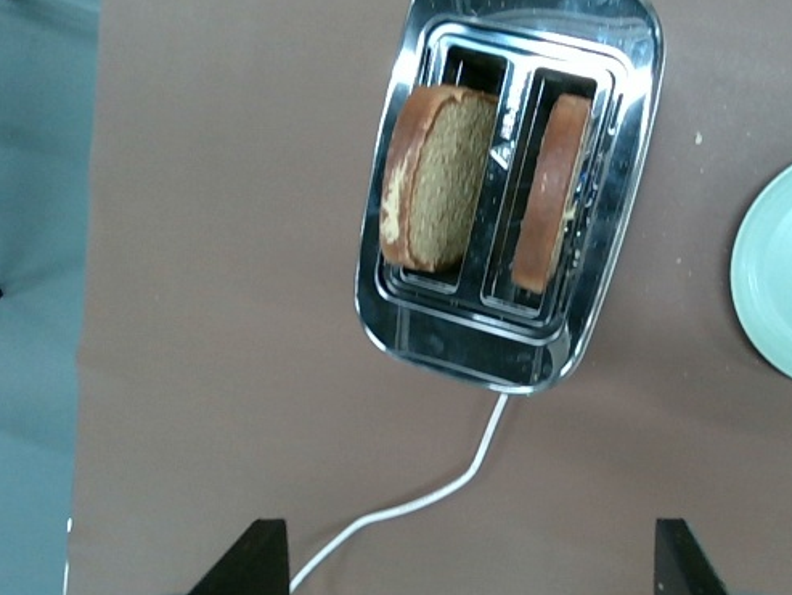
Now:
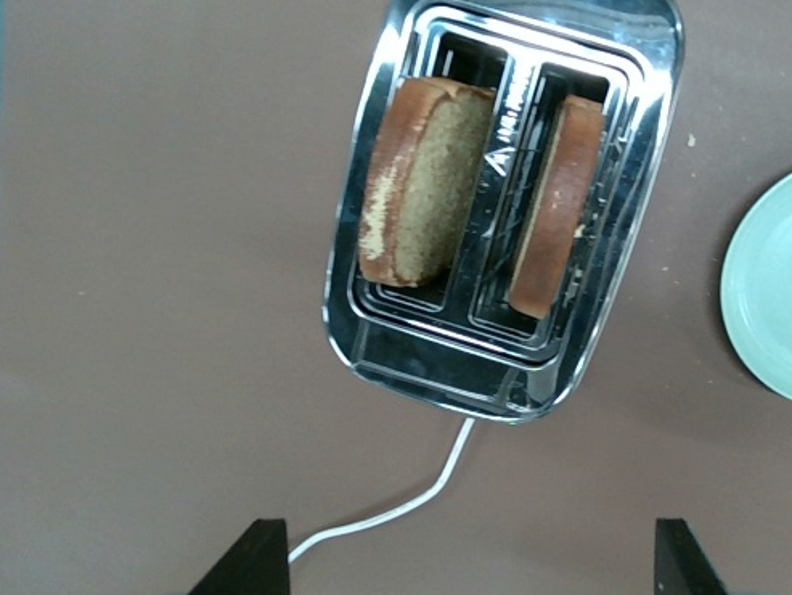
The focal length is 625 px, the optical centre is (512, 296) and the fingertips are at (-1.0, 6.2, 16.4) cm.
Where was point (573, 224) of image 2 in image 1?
[560, 204]
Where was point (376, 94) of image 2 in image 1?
[395, 102]
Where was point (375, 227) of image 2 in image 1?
[391, 213]
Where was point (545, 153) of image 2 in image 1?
[539, 145]
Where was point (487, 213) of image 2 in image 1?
[493, 203]
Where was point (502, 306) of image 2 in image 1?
[509, 285]
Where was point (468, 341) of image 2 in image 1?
[480, 319]
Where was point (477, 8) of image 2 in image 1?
[479, 23]
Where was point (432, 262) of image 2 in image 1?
[450, 251]
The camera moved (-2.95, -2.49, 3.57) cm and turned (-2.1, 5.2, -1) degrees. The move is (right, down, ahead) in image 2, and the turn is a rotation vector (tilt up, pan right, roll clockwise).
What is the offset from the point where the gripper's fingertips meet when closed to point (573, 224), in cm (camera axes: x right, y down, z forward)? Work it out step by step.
Match in image 1: (560, 204)
Lens distortion: small
Corrected for the turn = (560, 204) rotated by (2.1, -5.2, 1) degrees = (505, 181)
Disparity in x = 505 - 573 = -68 px
Pixels from centre = 505 - 512 = -7 px
Depth = (focal length * move right - pixels from centre * move ahead) / disparity = (625 * (-2.95) - (-7) * 3.57) / (-68) = (-1843.75 - (-24.99)) / (-68) = -1818.76 / (-68) = 26.7 cm
Right of the camera = (x - centre x) * depth / focal length = (573 - 512) * 26.7 / 625 = 2.6 cm
Down from the camera = (y - centre y) * depth / focal length = (224 - 296) * 26.7 / 625 = -3.1 cm
From the fingertips = (right, down, depth) - fingertips = (2.6, -3.1, 26.7) - (-1.0, 6.2, 16.4) = (3.6, -9.3, 10.3) cm
Would closing now pinch that exact spot? no
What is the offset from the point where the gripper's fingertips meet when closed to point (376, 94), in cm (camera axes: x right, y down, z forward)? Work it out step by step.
Match in image 1: (395, 102)
Lens distortion: small
Corrected for the turn = (395, 102) rotated by (2.1, -5.2, 1) degrees = (337, 69)
Disparity in x = 337 - 376 = -39 px
Pixels from centre = 337 - 512 = -175 px
Depth = (focal length * move right - pixels from centre * move ahead) / disparity = (625 * (-2.95) - (-175) * 3.57) / (-39) = (-1843.75 - (-624.75)) / (-39) = -1219 / (-39) = 31.3 cm
Right of the camera = (x - centre x) * depth / focal length = (376 - 512) * 31.3 / 625 = -6.8 cm
Down from the camera = (y - centre y) * depth / focal length = (94 - 296) * 31.3 / 625 = -10.1 cm
From the fingertips = (right, down, depth) - fingertips = (-6.8, -10.1, 31.3) - (-1.0, 6.2, 16.4) = (-5.8, -16.3, 14.9) cm
Would closing now pinch that exact spot? no
